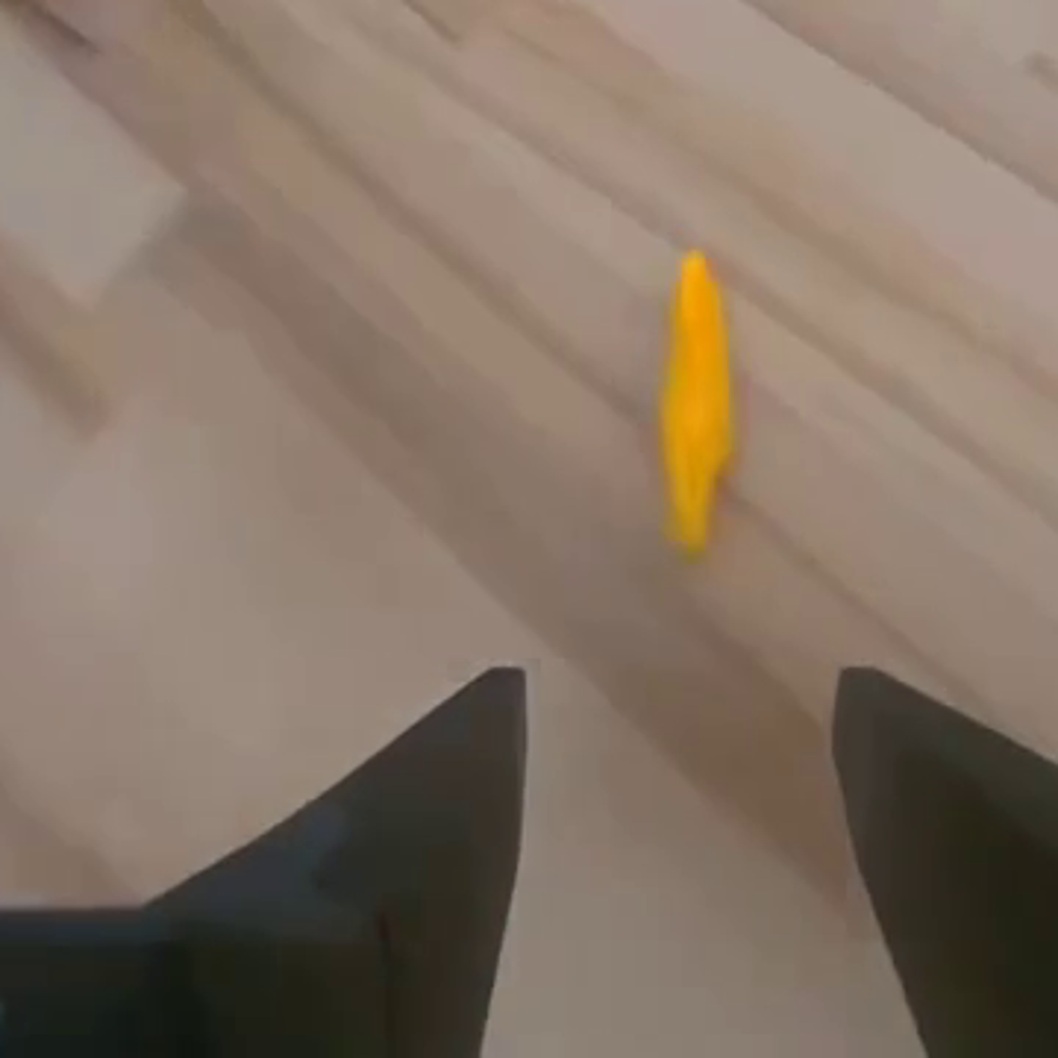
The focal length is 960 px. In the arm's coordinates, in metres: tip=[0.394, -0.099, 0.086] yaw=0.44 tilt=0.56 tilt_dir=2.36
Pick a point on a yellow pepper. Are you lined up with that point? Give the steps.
Yellow pepper: at (700, 427)
Going straight down, the gripper lands at: (749, 693)
Error right in the picture ≈ -0.008 m
Error up in the picture ≈ 0.054 m
Picture right, in the arm's axes = (cos(yaw), sin(yaw)) = (cos(0.44), sin(0.44)) = (0.905, 0.426)
Picture up, in the arm's axes = (-sin(yaw), cos(yaw)) = (-0.426, 0.905)
Move = error right · picture right + error up · picture up = -0.008 · (0.905, 0.426) + 0.054 · (-0.426, 0.905) = (-0.030, 0.045) m
Target = tip + move = (0.394, -0.099) + (-0.030, 0.045) = (0.364, -0.054) m
Length of the move = √((-0.030)² + 0.045²) = 0.054 m
Lined up (within 0.02 m)? 0.054 ≥ 0.02, so no
